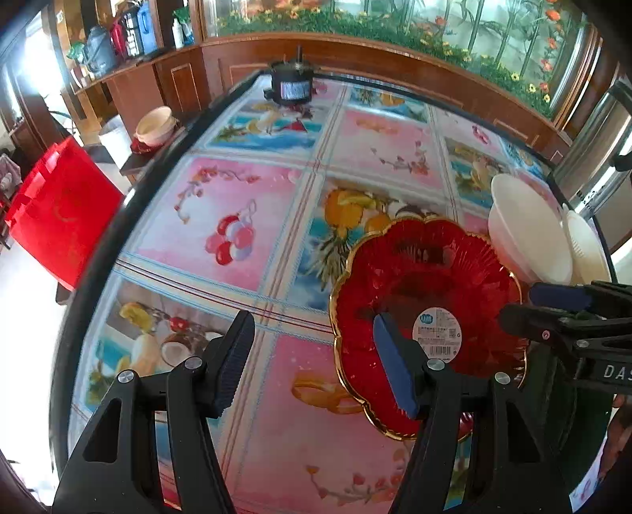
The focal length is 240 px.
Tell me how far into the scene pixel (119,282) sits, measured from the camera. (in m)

0.160 m

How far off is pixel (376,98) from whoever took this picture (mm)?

312 mm

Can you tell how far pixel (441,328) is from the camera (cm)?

15.6 cm

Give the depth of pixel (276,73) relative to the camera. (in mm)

252 mm

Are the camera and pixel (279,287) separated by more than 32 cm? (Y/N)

N

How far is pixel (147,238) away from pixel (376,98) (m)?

0.364 m

